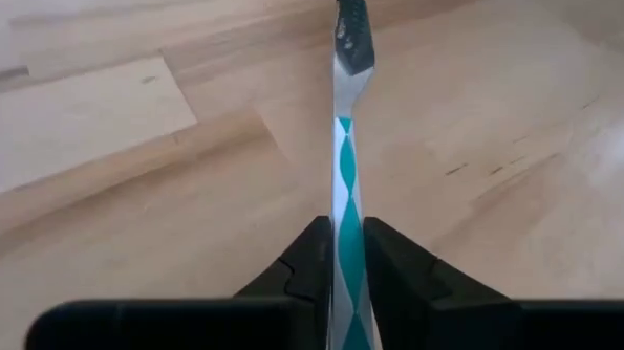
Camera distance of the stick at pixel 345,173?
0.108 metres

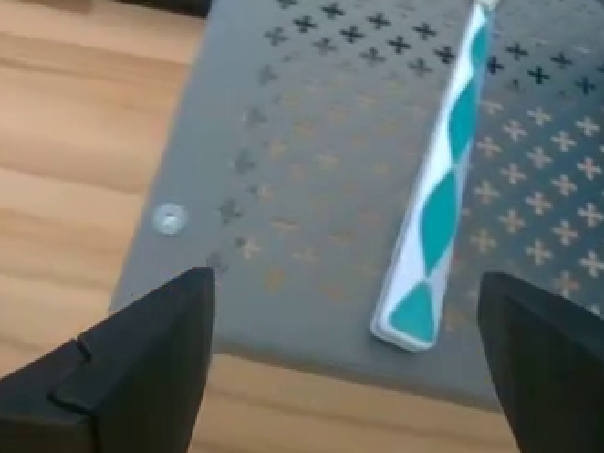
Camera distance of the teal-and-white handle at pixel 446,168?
0.174 metres

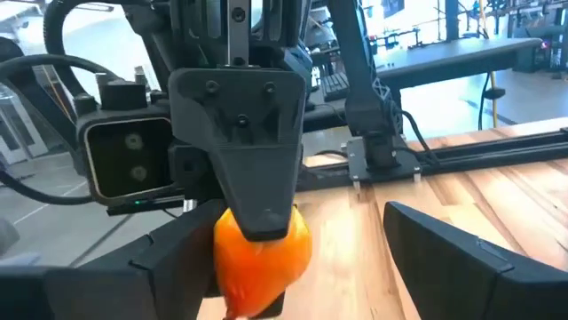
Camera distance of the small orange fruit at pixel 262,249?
0.083 metres

